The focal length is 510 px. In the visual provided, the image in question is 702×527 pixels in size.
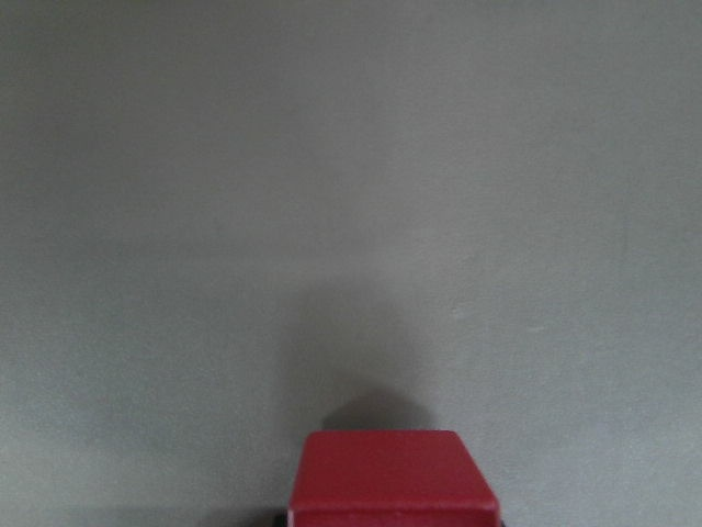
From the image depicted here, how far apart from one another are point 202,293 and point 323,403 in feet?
0.179

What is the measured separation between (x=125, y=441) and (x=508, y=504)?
0.133 meters

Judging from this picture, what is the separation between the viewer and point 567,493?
178 mm

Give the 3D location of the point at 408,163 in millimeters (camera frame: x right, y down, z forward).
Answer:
(19, -34, 168)

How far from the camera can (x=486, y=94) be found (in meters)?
0.168

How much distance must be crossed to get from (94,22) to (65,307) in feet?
0.303

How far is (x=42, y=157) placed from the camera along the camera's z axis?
16.4 centimetres

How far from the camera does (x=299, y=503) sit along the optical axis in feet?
0.387

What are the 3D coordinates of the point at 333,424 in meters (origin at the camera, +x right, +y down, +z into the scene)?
(-0.006, 0.053, 0.173)

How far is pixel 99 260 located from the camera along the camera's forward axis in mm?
167

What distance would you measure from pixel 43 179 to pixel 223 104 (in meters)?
0.063

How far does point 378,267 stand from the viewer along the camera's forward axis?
0.170 meters

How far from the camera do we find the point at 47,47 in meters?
0.162

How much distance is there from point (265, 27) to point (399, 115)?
0.051 metres

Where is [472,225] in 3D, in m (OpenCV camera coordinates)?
(0.040, -0.014, 0.171)

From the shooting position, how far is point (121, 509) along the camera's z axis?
17.2 cm

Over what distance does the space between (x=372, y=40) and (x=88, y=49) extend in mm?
91

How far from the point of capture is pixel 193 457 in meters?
0.172
